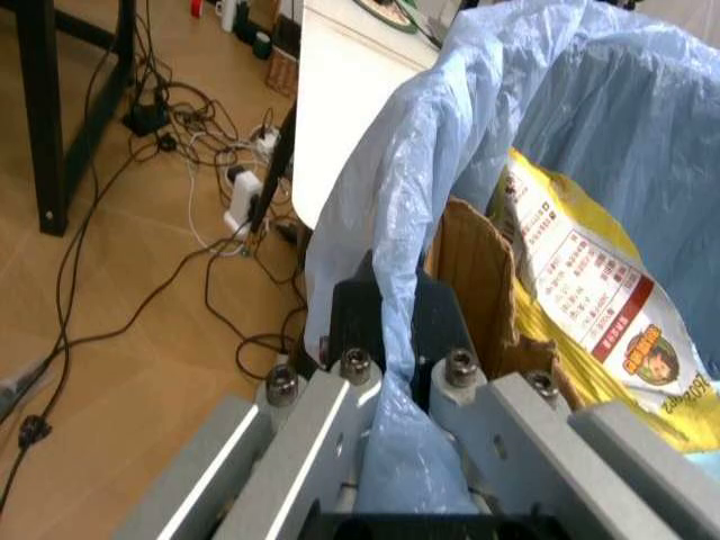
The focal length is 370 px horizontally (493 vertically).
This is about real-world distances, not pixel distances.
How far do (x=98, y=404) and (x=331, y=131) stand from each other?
2.770 feet

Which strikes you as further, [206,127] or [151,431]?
[206,127]

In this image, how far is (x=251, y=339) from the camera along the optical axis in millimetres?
1146

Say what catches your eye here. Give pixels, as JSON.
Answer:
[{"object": "yellow wrapper", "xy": [591, 297]}]

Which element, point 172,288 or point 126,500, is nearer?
point 126,500

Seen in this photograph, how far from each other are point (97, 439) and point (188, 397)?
0.669 feet

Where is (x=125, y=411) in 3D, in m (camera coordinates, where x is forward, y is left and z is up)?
(0.885, 0.574, -0.253)

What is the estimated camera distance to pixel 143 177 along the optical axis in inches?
51.30

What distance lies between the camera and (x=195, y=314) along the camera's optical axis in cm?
111.0

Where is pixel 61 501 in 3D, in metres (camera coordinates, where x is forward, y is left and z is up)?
(0.751, 0.620, -0.354)

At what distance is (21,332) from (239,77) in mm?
1446

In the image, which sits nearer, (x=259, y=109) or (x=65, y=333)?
(x=65, y=333)

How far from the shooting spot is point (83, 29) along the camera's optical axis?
1387 mm

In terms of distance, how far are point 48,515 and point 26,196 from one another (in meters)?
0.73

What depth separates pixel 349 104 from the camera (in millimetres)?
441

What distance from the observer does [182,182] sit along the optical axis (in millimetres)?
1377

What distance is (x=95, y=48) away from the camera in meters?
1.56

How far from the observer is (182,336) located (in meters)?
1.05
